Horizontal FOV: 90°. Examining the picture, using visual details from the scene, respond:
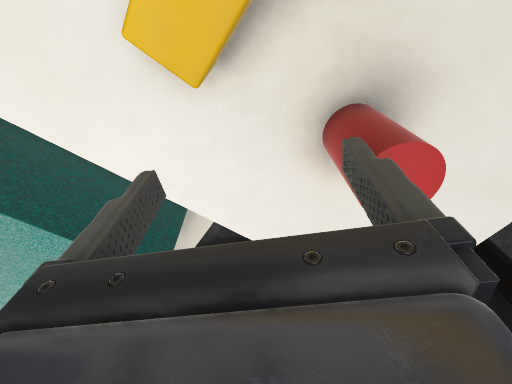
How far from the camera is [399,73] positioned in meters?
0.234

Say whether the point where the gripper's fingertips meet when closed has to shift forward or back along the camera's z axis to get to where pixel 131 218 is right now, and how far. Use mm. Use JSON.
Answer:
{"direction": "back", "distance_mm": 29}

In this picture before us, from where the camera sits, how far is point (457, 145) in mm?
273

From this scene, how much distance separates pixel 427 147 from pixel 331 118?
4.01 inches

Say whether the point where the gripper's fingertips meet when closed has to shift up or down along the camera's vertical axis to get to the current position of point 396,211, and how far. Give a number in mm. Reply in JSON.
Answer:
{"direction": "down", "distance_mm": 20}

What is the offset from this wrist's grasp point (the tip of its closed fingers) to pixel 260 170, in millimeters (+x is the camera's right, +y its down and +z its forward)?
(10, -10, 129)

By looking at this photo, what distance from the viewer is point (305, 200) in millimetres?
307

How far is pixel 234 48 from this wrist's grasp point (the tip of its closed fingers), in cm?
12.8

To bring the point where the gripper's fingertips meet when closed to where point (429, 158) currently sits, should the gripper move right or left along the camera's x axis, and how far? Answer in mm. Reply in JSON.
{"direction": "right", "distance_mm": 119}

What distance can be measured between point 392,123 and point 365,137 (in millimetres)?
27

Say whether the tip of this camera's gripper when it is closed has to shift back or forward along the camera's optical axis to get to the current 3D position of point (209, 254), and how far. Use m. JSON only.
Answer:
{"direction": "back", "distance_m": 0.087}

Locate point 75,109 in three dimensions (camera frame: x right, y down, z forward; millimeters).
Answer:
(-171, -78, 245)

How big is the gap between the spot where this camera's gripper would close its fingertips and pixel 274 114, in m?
0.117

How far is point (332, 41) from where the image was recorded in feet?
0.720

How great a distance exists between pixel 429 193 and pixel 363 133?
0.207 feet

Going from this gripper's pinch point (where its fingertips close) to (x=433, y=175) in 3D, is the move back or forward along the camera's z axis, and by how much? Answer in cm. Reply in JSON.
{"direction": "forward", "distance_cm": 2.1}

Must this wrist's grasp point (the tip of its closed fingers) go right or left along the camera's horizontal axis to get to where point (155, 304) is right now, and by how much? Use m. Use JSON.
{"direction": "left", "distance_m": 0.018}

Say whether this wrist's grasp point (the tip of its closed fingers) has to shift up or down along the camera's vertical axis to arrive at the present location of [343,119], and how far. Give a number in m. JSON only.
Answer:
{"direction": "up", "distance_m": 0.051}

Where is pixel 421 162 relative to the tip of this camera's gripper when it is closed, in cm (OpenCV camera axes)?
(11.5, -0.6, 1.6)

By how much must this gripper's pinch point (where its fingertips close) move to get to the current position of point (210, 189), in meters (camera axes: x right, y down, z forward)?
(-0.047, 0.011, 0.140)
